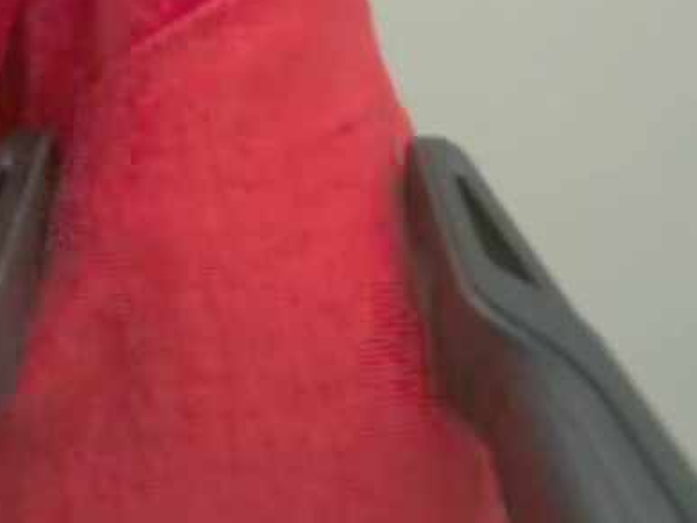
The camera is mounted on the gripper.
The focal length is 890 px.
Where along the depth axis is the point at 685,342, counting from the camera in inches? 25.8 inches
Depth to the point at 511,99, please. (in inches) 25.2 inches
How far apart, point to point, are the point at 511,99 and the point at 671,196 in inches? 4.9 inches
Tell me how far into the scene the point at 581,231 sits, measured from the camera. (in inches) 25.8 inches
